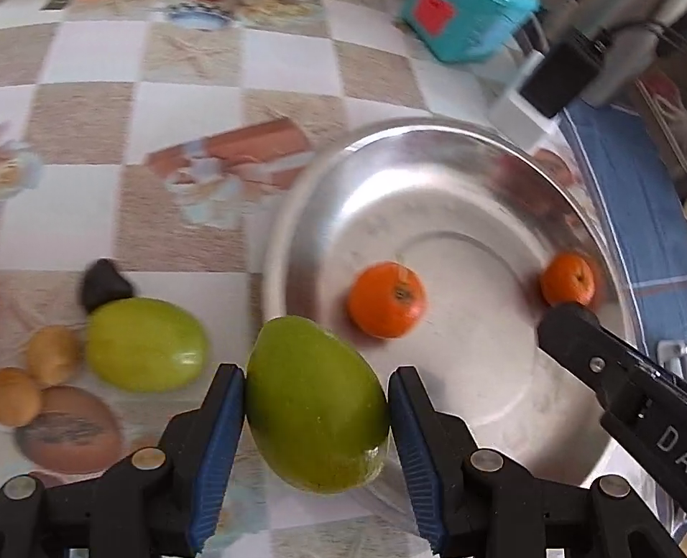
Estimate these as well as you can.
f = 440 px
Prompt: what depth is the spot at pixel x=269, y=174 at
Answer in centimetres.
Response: 23.6 centimetres.

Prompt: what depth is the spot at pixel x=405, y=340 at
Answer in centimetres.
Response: 22.8 centimetres.

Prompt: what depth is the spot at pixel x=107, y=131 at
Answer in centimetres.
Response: 21.1 centimetres.

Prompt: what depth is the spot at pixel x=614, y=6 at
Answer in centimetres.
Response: 32.0 centimetres.

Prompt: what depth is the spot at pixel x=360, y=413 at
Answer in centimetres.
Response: 10.7 centimetres.

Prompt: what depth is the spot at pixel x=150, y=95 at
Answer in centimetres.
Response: 22.8 centimetres.

